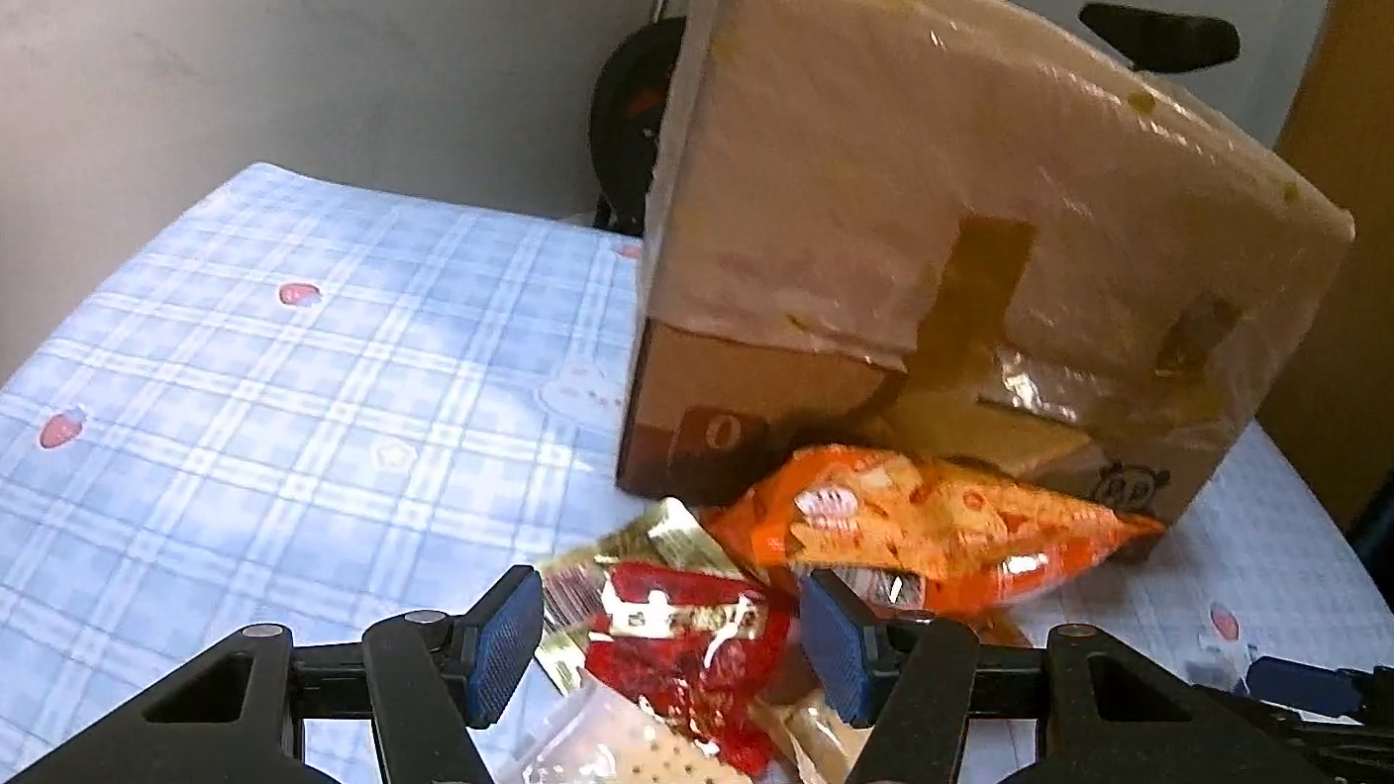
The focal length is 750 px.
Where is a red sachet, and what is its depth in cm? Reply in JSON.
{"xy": [692, 646], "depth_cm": 24.1}
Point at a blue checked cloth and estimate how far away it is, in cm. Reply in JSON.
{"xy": [329, 405], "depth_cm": 32.0}
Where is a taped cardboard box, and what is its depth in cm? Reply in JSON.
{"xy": [929, 227], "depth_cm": 23.0}
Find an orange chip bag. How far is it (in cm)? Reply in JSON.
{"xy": [989, 539], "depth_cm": 20.1}
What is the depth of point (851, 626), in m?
0.109
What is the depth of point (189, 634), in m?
0.213
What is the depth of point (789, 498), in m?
0.219
